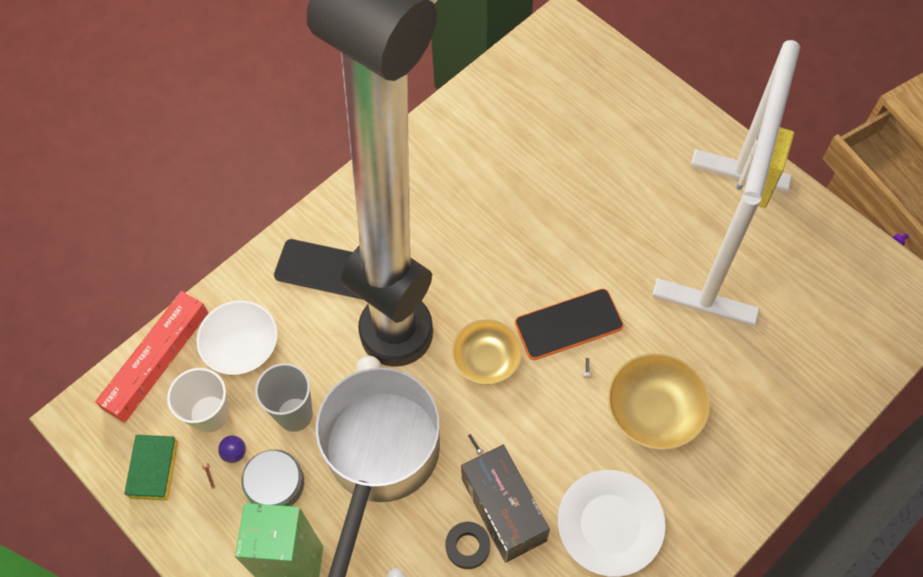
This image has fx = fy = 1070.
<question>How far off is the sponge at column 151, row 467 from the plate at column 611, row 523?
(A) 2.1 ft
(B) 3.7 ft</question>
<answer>A</answer>
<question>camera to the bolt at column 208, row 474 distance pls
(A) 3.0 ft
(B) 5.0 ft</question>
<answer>B</answer>
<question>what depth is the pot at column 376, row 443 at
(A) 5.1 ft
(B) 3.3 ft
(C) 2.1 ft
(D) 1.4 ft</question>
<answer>A</answer>
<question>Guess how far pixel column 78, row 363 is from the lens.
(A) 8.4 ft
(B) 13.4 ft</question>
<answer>A</answer>
